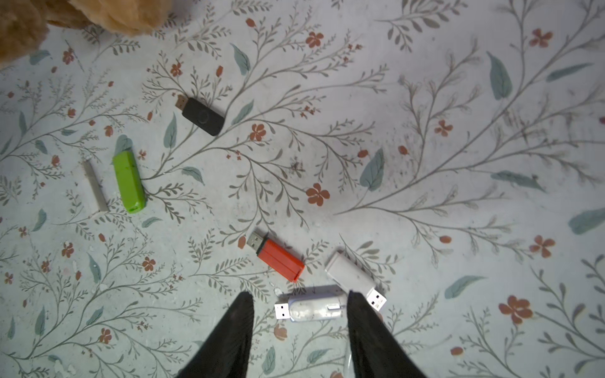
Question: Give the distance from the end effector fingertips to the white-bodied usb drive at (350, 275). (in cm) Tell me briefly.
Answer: 8.2 cm.

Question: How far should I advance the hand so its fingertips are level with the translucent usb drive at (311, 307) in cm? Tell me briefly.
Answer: Something like 4.8 cm.

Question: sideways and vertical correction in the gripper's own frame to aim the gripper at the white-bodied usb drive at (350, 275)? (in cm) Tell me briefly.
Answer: Move 3.8 cm right and 4.5 cm down.

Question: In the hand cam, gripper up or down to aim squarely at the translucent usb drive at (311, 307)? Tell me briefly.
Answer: Down.

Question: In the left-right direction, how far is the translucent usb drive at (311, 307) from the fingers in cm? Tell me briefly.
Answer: It's 0.8 cm right.

